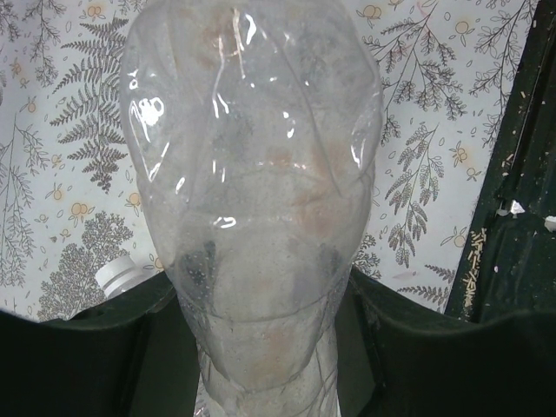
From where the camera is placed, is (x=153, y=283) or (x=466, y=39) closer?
(x=153, y=283)

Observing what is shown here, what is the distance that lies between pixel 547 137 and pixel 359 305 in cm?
24.9

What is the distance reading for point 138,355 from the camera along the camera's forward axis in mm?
73

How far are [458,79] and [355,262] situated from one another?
0.157 m

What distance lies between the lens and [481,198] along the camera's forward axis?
9.88 inches

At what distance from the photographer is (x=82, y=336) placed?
0.052 metres

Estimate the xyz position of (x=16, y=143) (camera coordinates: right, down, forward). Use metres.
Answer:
(-0.244, -0.065, 0.323)

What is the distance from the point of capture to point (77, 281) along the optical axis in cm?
31.0

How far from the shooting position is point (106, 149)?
1.000 feet

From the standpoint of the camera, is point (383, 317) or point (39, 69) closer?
point (383, 317)

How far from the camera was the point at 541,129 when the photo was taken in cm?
24.6

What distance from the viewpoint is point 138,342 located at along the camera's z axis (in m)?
0.073

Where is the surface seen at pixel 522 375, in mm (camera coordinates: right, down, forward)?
(27, 17, 36)

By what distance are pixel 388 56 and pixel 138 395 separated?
274 millimetres

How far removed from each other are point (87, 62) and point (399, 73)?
0.895 feet

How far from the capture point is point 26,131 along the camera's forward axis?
12.62 inches

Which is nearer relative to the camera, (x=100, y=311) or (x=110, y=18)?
(x=100, y=311)
